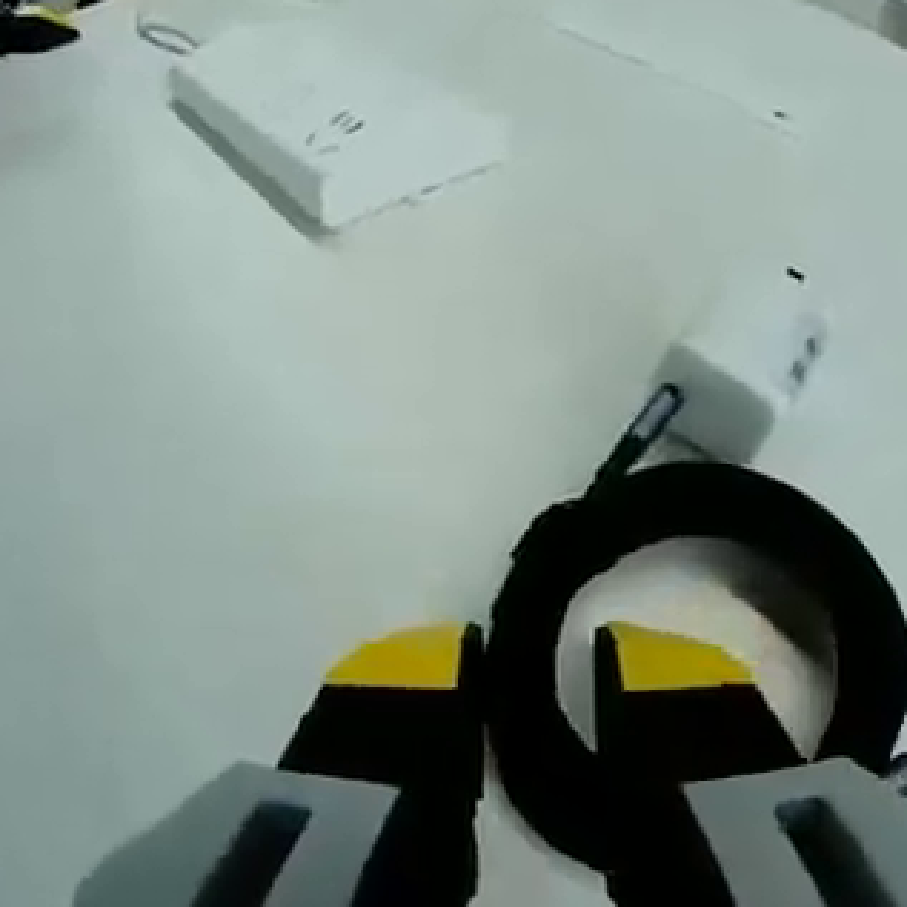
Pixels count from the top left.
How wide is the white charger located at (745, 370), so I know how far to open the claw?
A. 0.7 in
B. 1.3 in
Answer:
B.
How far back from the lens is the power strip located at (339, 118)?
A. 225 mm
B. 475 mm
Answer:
A.
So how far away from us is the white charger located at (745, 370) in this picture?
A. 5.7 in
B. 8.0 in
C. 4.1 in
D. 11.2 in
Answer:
A.
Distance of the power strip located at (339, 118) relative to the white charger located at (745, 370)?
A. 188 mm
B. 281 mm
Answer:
A.
